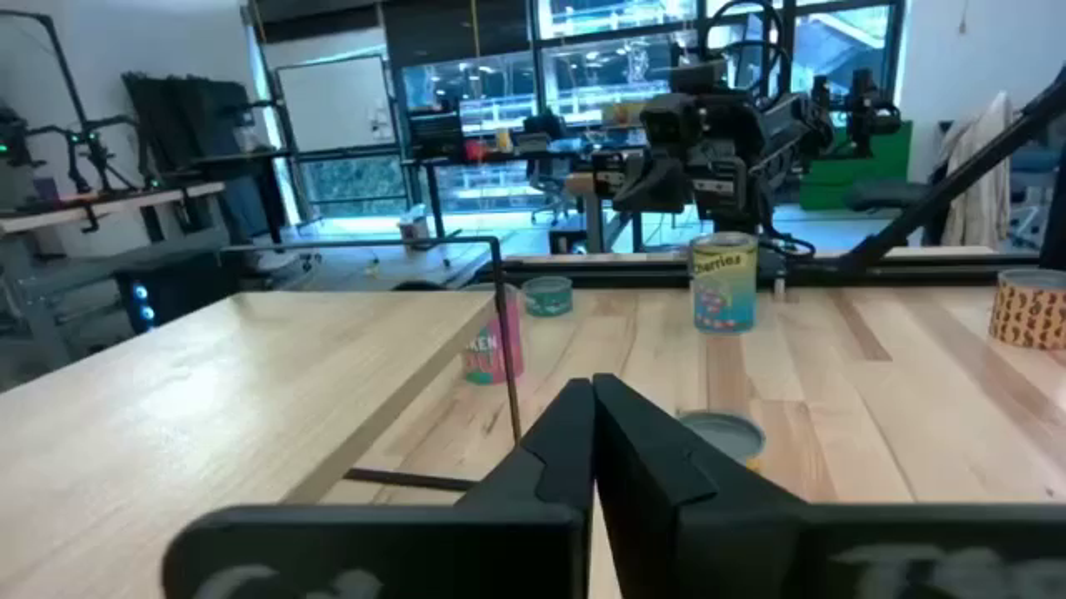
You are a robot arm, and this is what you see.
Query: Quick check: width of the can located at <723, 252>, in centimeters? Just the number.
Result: 6.5
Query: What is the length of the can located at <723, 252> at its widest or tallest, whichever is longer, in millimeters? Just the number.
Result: 107
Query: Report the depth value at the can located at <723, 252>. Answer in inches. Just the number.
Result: 22.1
